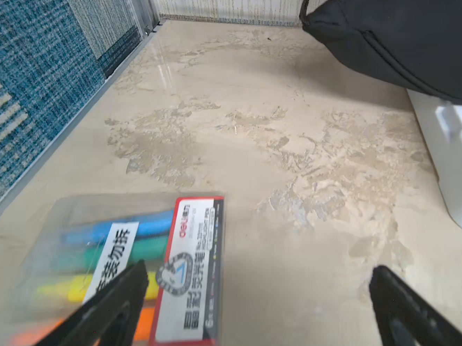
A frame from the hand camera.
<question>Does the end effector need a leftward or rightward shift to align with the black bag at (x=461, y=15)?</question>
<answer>Right!</answer>
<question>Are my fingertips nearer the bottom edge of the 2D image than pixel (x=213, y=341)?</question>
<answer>No.</answer>
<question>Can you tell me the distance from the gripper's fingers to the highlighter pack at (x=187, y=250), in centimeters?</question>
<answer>Close to 8.6 centimeters.</answer>
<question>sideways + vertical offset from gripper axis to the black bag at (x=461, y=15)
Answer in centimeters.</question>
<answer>Aligning the claw with the black bag at (x=461, y=15) in the gripper frame takes 15.4 centimeters to the right and 9.1 centimeters up.</answer>
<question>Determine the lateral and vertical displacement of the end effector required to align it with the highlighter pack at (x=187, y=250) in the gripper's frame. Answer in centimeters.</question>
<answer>Go 5.0 centimeters to the left and 4.6 centimeters down.</answer>
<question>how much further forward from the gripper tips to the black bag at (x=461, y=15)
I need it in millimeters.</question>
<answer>About 138 millimeters.</answer>
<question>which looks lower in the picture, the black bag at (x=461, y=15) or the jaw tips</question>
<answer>In the picture, the jaw tips appear lower than the black bag at (x=461, y=15).</answer>
